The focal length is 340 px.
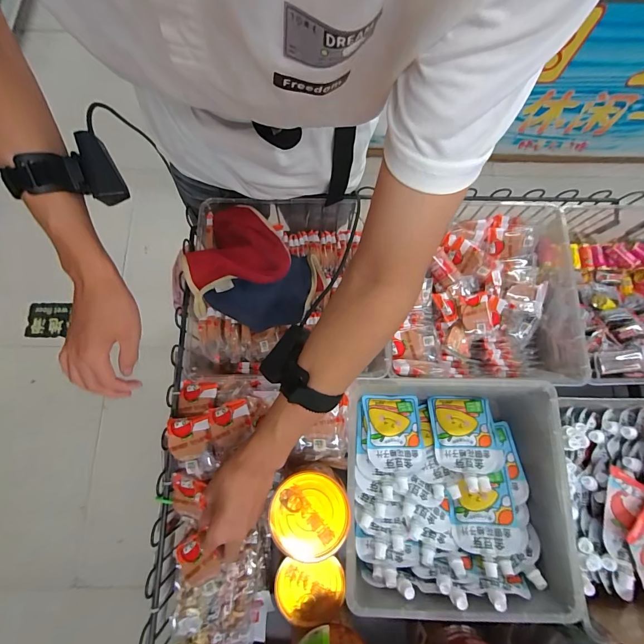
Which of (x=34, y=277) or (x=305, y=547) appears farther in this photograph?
(x=34, y=277)

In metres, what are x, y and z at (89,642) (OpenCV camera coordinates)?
(-0.991, 1.363, 1.464)

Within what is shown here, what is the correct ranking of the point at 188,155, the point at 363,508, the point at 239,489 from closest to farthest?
the point at 239,489
the point at 188,155
the point at 363,508

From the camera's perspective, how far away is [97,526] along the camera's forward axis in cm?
117.5

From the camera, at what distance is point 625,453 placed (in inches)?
21.41

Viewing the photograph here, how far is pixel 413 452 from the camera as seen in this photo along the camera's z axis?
55.7 cm

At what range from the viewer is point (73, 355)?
35.4cm

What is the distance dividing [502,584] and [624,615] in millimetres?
170

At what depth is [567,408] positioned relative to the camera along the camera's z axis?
530 millimetres

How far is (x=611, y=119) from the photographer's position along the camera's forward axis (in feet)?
4.504

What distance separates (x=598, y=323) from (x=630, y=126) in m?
1.413

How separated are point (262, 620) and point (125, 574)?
3.205ft

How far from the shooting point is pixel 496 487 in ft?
1.755

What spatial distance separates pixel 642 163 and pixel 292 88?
7.050 ft

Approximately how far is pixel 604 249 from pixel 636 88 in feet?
3.432

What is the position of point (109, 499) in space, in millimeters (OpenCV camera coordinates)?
(-763, 639, 1234)

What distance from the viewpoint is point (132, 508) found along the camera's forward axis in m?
1.278

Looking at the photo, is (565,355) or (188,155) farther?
(565,355)

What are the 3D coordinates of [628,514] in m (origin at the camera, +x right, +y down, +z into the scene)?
(0.432, 0.271, 0.484)

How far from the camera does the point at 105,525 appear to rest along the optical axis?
1.184 metres

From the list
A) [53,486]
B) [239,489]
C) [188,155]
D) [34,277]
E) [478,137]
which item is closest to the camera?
[478,137]

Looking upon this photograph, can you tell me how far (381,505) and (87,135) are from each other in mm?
601
